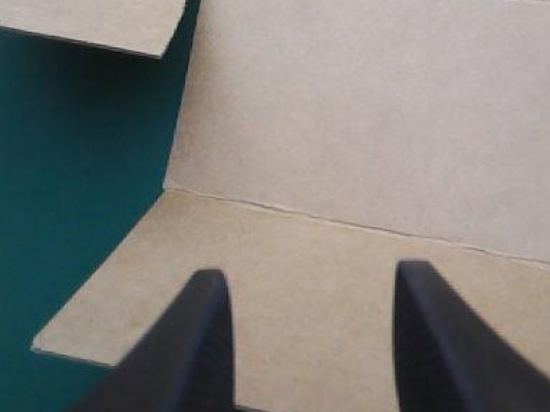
[request] From this vantage point, how far off is the spot at (x=23, y=295)?
[reply] 0.31 m
[request] From this vantage point, how far off is the spot at (x=497, y=30)?
[reply] 0.27 m
[request] From this vantage point, how far off is the spot at (x=420, y=98)?
[reply] 0.28 m
